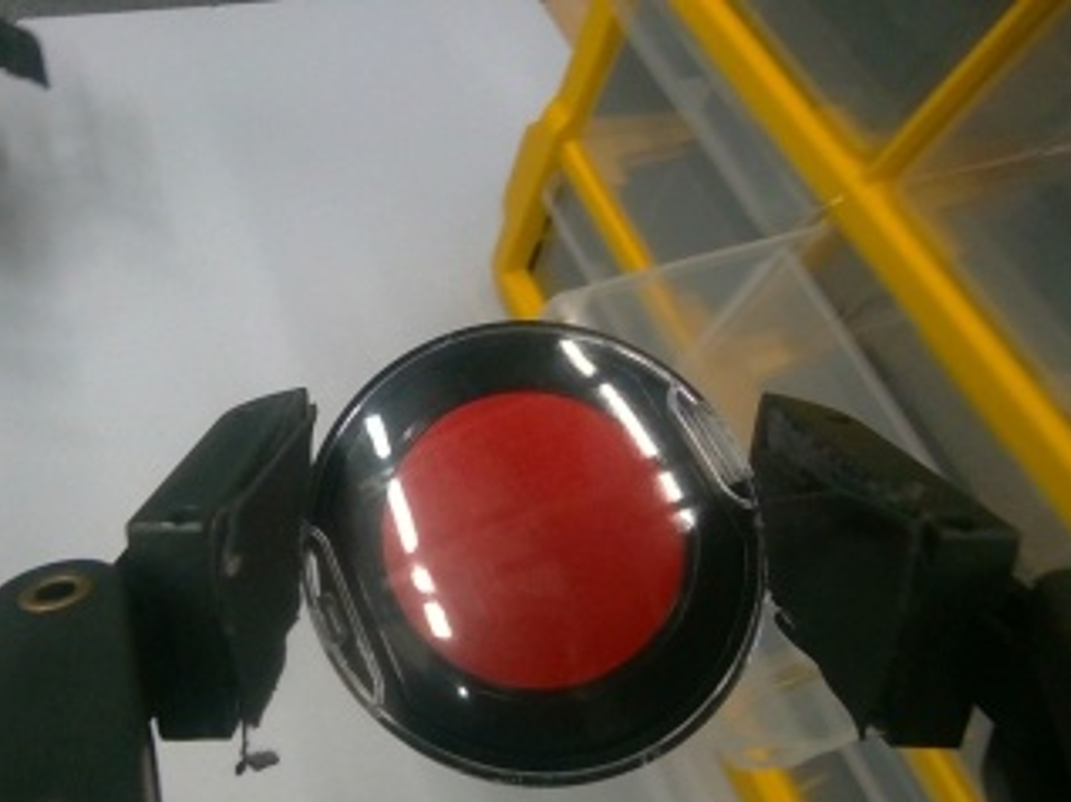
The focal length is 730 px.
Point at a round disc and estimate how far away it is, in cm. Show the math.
Position in the image: (537, 574)
Endpoints: (307, 537), (758, 569)
Span in the image = sqrt((758 - 307)^2 + (569 - 537)^2) = 452 px
Physical span: about 5.3 cm
Depth = focal length * physical span / span in the image = 730 * 5.3 / 452 = 8.6 cm
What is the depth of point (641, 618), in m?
0.08
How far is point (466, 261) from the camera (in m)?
0.44
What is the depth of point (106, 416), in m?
0.36
